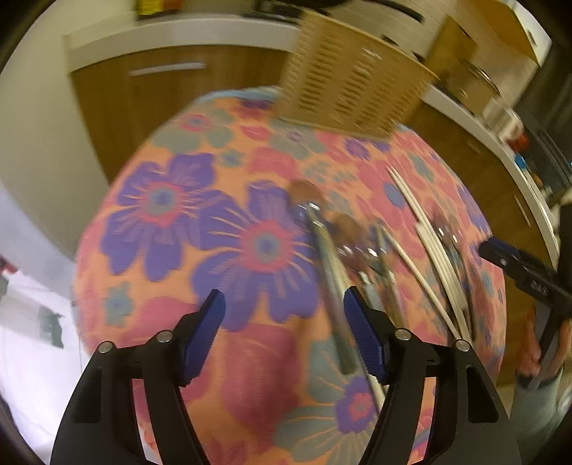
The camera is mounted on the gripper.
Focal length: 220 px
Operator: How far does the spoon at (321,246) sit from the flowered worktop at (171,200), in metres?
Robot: Looks like 0.126 m.
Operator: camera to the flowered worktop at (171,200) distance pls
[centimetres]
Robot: The flowered worktop at (171,200) sits about 15.6 cm away.
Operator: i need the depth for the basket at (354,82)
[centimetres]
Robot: I'd say 20.0 cm.
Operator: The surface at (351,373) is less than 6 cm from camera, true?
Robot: No.
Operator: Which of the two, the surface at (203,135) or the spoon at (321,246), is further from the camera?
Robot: The surface at (203,135) is deeper.
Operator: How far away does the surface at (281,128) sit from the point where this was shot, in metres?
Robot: The camera is 0.238 m from the surface at (281,128).
